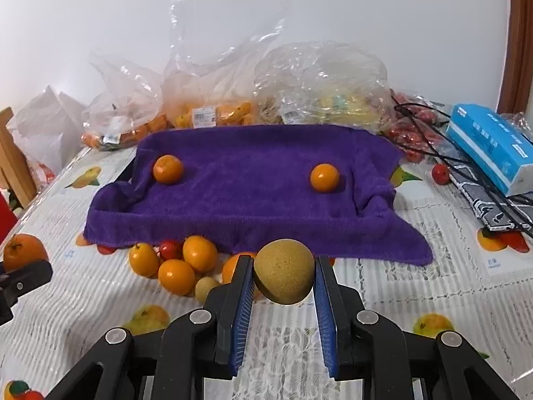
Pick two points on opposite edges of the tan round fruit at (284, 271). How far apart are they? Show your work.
Real span ~ 2.7 cm
Opposite edges: (284, 239), (284, 305)
Span in pixels = 305 - 239 = 66 px
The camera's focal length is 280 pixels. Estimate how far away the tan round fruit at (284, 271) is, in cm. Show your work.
Depth = focal length * real span / span in pixels = 280 * 2.7 / 66 = 11.5 cm
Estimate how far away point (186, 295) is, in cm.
23.5
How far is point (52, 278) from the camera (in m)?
0.241
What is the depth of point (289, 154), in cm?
40.6
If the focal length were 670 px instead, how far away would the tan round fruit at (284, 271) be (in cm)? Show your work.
Depth = focal length * real span / span in pixels = 670 * 2.7 / 66 = 27.4 cm
